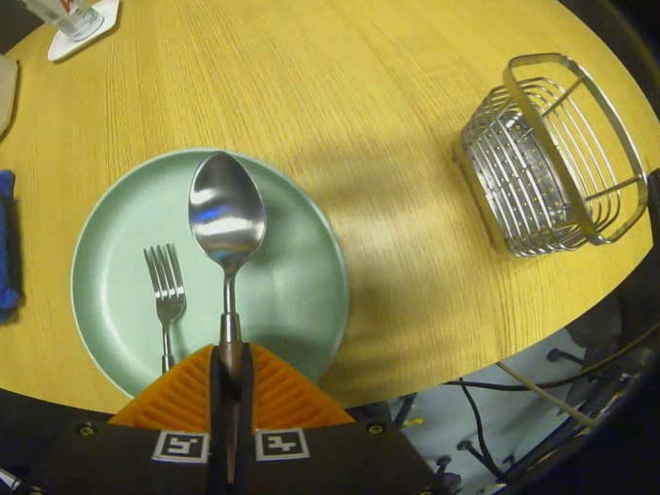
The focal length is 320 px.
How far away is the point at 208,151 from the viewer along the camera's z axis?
0.569 ft

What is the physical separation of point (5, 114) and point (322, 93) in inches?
16.35

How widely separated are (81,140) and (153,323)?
0.715 feet

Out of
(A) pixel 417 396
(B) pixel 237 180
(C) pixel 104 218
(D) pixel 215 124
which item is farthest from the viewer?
(A) pixel 417 396

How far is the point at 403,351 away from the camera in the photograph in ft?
0.60

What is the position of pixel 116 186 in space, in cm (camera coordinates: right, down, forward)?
(-14.3, -4.7, 17.4)

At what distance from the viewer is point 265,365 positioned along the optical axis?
12.2 cm

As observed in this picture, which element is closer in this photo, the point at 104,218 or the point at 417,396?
the point at 104,218

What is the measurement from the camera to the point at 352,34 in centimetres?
22.8

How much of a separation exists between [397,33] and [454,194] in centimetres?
18.5

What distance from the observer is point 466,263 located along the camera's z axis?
0.632ft

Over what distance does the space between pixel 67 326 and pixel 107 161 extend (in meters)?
0.17

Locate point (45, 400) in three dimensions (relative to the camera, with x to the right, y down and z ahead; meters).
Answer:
(-0.249, 0.183, 0.175)

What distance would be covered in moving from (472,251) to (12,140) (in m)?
0.52

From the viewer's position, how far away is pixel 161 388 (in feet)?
0.30

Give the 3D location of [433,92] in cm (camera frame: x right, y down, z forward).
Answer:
(9.2, -13.4, 21.5)

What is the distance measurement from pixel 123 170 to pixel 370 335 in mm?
234

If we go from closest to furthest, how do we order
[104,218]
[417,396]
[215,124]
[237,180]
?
[237,180], [104,218], [215,124], [417,396]

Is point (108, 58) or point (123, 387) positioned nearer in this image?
point (123, 387)

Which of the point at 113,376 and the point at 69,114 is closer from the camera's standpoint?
the point at 113,376

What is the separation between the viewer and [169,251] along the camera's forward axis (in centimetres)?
19.1

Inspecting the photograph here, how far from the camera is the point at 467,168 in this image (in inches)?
7.40

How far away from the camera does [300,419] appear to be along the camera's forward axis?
87 mm
